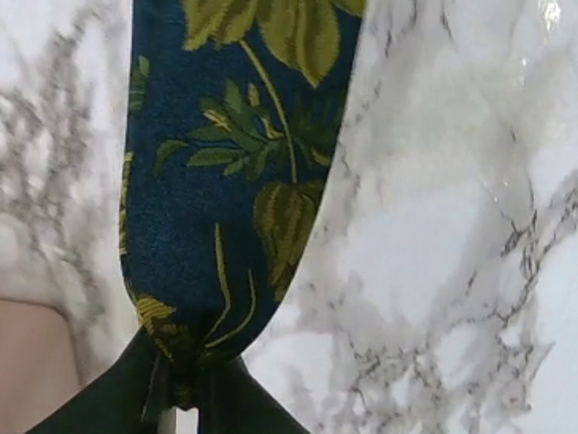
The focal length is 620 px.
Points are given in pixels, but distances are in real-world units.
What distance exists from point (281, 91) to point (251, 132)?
0.010 m

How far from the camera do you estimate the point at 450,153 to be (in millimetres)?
261

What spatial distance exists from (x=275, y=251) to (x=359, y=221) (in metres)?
0.162

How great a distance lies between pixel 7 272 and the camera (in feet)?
1.062

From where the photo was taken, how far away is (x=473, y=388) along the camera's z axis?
325mm

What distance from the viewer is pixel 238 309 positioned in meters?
0.121

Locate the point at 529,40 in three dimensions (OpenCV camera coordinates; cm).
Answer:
(8.5, -6.2, 23.6)

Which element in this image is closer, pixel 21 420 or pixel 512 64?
pixel 512 64

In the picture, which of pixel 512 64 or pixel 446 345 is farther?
pixel 446 345

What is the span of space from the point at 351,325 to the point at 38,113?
180 millimetres

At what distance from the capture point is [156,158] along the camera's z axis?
0.391 ft

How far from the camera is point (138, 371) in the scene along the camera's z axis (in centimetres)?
10.2

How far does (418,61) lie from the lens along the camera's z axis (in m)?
0.244

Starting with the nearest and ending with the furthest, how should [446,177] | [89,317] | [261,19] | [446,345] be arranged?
[261,19] < [446,177] < [446,345] < [89,317]

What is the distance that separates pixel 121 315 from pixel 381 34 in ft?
0.641

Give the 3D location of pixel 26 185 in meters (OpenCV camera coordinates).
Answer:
(-0.128, -0.016, 0.293)

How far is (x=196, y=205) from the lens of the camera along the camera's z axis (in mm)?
120

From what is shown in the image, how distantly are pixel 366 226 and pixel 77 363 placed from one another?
0.188 meters

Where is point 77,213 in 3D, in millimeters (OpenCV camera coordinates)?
(-105, -2, 298)

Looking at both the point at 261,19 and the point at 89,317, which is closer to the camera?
the point at 261,19

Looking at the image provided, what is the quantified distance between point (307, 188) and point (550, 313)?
0.210m

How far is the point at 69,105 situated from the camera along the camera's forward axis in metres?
0.269

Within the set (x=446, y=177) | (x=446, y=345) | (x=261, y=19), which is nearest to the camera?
(x=261, y=19)
